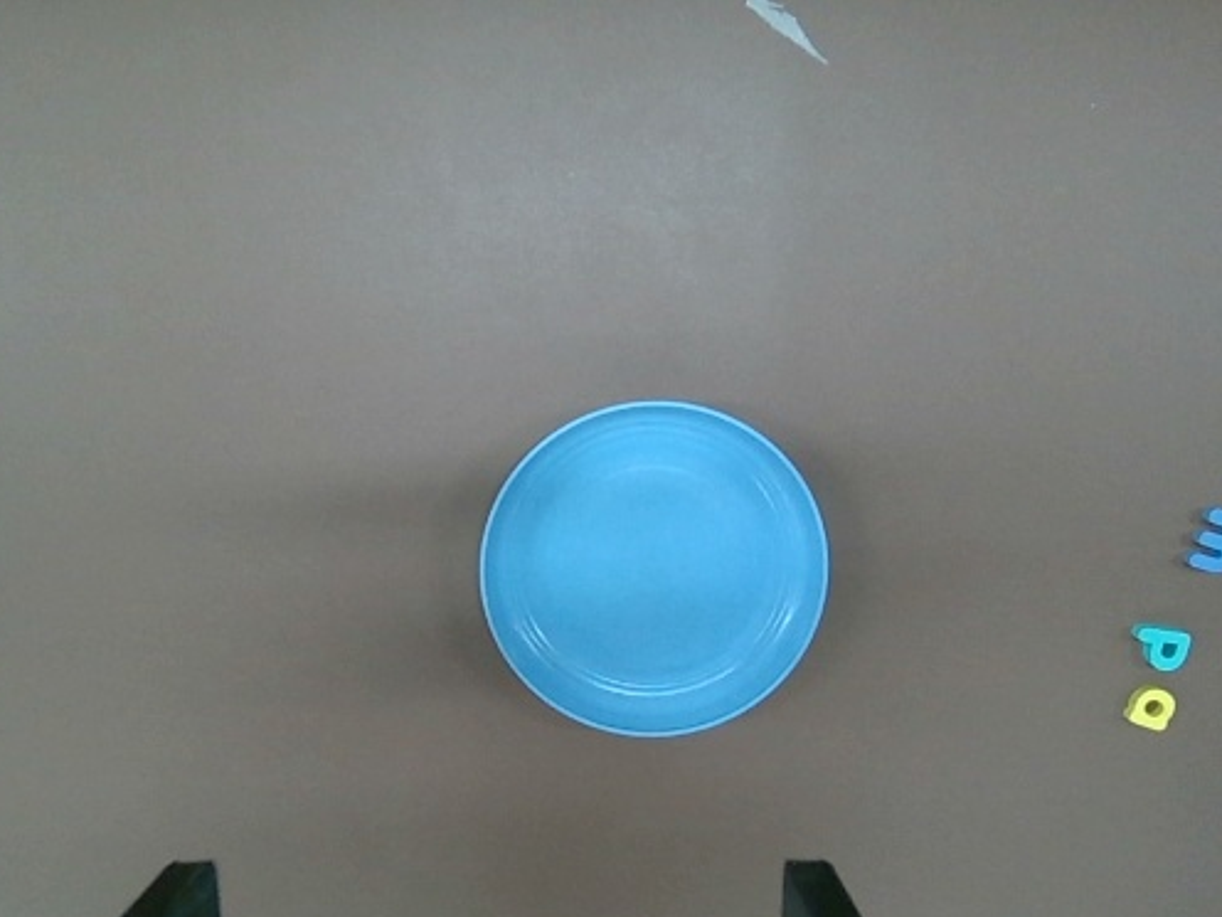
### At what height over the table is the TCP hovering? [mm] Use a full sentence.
The tool tip's height over the table is 401 mm.

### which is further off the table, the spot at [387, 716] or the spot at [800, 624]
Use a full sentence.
Of the spot at [387, 716] and the spot at [800, 624], the spot at [800, 624] is higher.

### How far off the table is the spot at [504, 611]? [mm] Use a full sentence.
The spot at [504, 611] is 20 mm above the table.

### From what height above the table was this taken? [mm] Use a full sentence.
The camera is 549 mm above the table.

